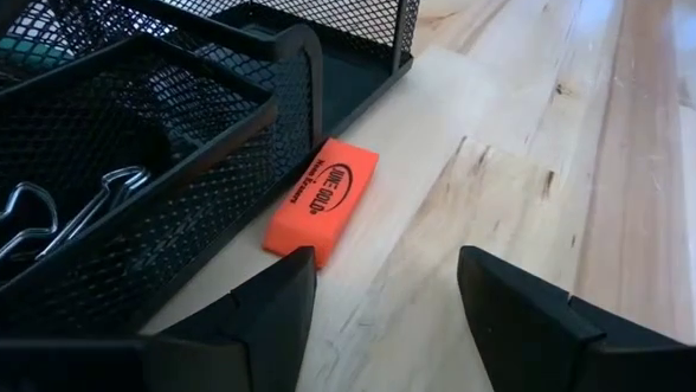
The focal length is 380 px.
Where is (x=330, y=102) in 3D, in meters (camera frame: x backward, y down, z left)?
(-0.156, -0.038, 0.007)

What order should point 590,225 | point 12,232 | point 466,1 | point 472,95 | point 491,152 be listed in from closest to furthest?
point 12,232 → point 590,225 → point 491,152 → point 472,95 → point 466,1

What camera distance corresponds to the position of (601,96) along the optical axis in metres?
0.175

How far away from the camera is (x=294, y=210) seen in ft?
0.352

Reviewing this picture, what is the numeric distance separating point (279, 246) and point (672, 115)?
0.182 metres

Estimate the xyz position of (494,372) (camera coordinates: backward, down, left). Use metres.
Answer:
(-0.085, 0.040, -0.033)

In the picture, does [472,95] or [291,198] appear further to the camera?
[472,95]

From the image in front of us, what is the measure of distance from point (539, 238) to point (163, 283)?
109mm

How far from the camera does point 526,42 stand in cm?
20.9

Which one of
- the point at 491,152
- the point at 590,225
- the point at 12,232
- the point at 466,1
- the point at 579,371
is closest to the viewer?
the point at 579,371

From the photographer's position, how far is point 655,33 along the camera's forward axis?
22.3cm

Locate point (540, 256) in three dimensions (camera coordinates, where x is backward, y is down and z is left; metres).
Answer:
(-0.115, 0.018, -0.059)

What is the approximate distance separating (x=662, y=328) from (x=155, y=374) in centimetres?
12.2

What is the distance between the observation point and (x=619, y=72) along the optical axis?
0.191m

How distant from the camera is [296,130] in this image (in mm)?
115

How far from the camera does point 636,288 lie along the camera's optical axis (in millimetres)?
108

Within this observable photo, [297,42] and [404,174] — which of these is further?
[404,174]

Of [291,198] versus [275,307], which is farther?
[291,198]

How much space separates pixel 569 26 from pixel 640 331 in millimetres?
222

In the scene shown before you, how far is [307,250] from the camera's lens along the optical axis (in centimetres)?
10.2

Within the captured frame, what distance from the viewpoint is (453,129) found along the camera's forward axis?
156mm

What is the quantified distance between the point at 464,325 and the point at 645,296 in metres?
0.054

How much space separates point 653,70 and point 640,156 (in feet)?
0.265
